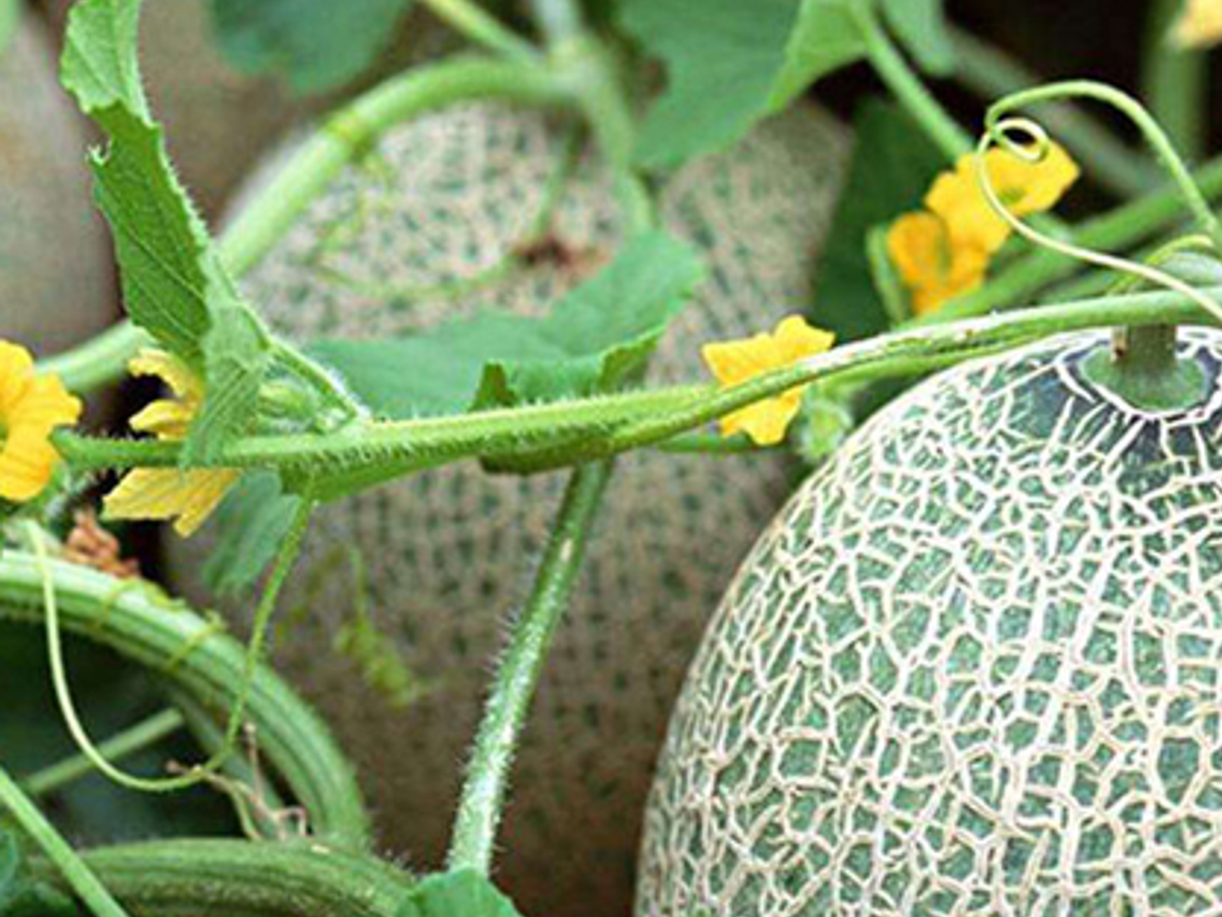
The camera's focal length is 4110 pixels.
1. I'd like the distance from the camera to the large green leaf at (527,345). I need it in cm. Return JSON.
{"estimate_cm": 71.0}
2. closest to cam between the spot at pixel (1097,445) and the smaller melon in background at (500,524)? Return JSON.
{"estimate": "spot at pixel (1097,445)"}
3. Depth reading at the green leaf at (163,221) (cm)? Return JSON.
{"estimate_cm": 59.0}
